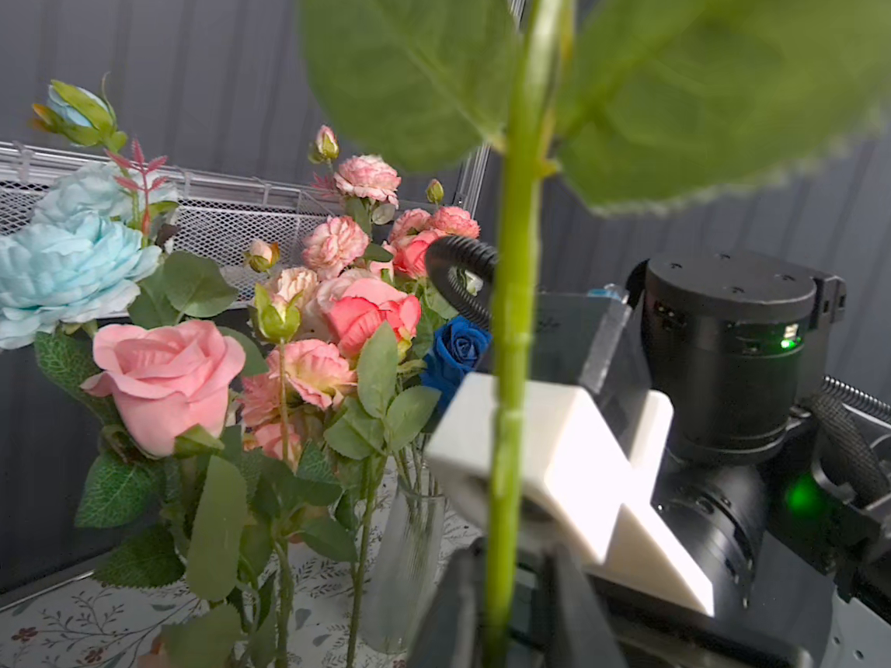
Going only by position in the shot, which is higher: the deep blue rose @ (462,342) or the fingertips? the deep blue rose @ (462,342)
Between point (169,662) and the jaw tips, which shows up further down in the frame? point (169,662)
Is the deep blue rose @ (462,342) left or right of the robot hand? left
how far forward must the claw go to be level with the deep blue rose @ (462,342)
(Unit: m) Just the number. 0.272
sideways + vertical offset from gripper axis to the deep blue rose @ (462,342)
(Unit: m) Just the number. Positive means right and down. -0.030, 0.131
